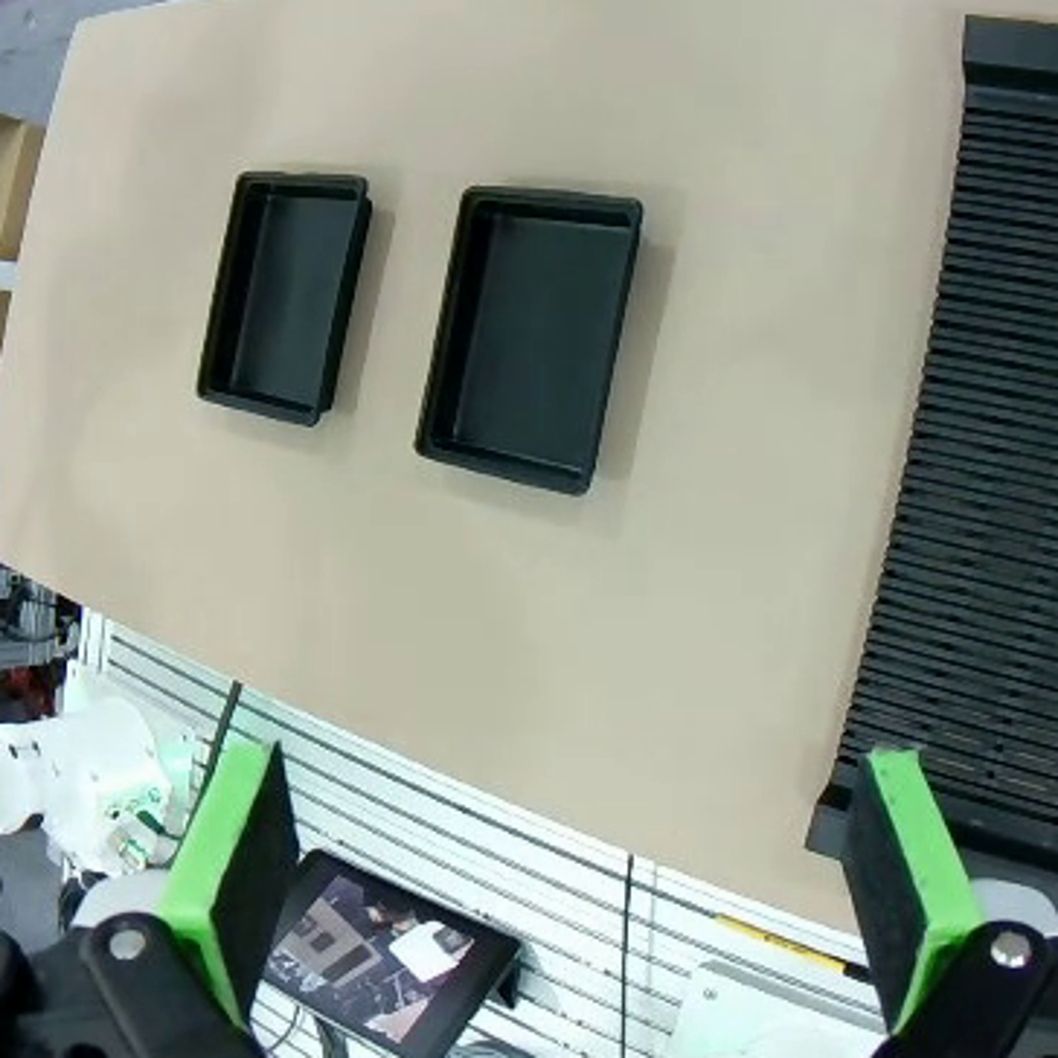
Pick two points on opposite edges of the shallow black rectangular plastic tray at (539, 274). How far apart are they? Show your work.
Physical size ≈ 18.9 cm
Edge pixels: (502, 475), (554, 192)
Size in pixels = √((554 − 502)² + (475 − 192)²) = 288 px
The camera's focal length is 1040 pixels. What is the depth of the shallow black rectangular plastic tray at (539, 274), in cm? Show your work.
Depth = focal length × physical size / size in pixels = 1040 × 18.9 / 288 = 68.2 cm
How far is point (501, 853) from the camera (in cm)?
86.4
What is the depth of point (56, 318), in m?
0.969
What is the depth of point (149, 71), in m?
0.914
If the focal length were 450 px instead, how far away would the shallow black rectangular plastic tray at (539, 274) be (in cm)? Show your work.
Depth = focal length × physical size / size in pixels = 450 × 18.9 / 288 = 29.5 cm
